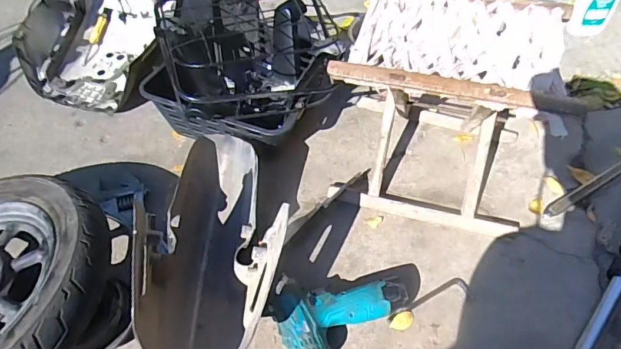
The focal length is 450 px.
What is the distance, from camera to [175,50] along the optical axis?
27.74 inches

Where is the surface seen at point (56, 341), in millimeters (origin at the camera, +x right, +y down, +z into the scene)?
(-286, 188, 508)

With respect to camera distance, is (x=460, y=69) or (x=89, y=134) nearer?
(x=460, y=69)

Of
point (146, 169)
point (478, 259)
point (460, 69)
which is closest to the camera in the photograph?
point (460, 69)

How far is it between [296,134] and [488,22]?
0.36m

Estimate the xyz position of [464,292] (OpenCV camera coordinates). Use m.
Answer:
(0.218, 0.167, 0.655)

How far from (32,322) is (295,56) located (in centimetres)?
56.0

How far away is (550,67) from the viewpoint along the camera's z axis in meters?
0.55

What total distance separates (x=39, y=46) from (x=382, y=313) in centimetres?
74.9

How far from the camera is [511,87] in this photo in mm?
541

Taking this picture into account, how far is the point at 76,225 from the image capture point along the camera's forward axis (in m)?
0.58

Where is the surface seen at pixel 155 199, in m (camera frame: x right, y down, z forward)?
(-0.253, 0.041, 0.733)

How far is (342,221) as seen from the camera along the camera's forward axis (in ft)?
2.39

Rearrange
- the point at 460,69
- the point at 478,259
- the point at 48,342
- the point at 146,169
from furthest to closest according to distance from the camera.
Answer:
the point at 146,169, the point at 478,259, the point at 460,69, the point at 48,342

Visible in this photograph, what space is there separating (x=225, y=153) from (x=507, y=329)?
47.3 centimetres

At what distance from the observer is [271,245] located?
1.892 feet

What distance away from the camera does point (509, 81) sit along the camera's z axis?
21.65 inches

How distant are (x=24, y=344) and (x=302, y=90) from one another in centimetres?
49.8

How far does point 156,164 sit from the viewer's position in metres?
0.78

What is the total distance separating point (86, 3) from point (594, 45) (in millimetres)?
1035

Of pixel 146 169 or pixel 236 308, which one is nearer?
pixel 236 308

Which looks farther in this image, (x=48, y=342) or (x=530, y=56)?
(x=530, y=56)

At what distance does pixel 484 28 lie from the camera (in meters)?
0.62
